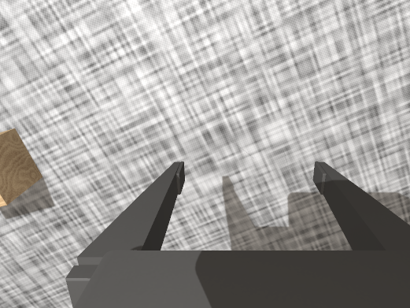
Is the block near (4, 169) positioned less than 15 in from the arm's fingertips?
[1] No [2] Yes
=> [2] Yes
